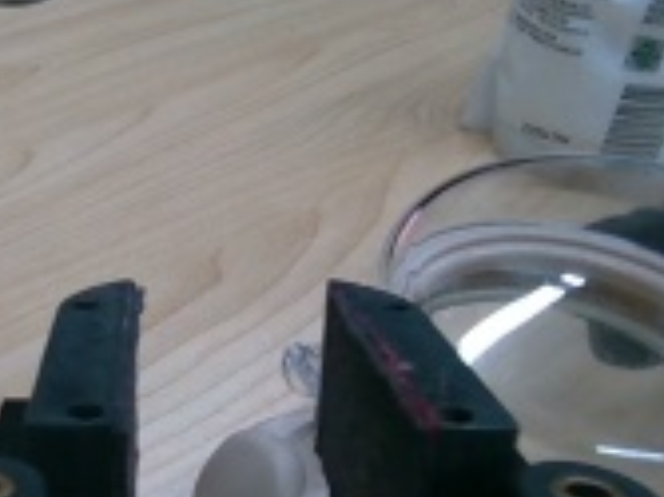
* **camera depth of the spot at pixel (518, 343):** 6.6 inches
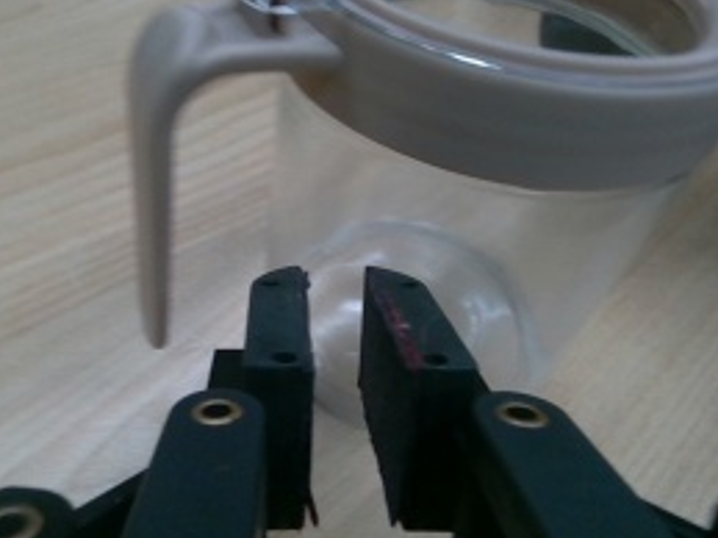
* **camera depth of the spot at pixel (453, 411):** 3.0 inches
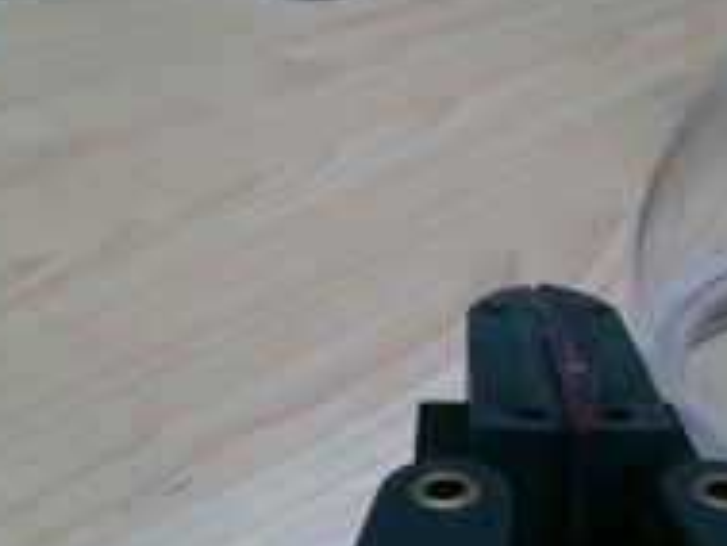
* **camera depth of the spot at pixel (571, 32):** 16.8 inches
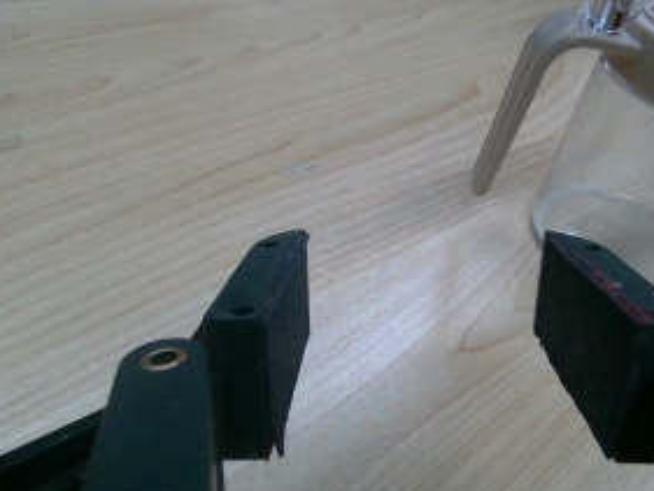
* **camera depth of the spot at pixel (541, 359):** 6.5 inches
